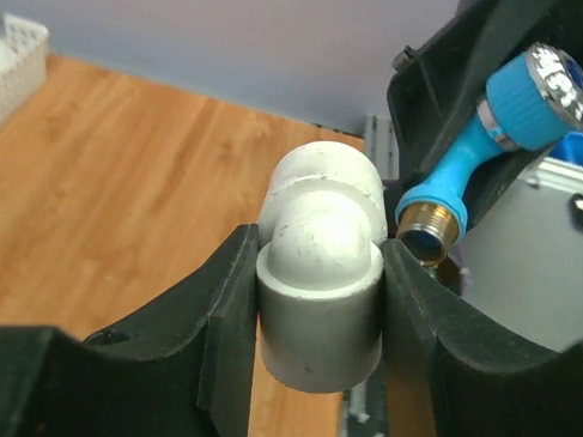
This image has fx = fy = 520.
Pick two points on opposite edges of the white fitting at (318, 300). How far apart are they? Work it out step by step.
True span ≈ 7.0 cm
Opposite edges: (314, 392), (326, 141)
Span in pixels = sqrt((326 - 314)^2 + (392 - 141)^2) = 251 px
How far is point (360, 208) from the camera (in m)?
0.136
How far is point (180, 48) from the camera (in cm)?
85.0
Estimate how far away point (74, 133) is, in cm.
69.9
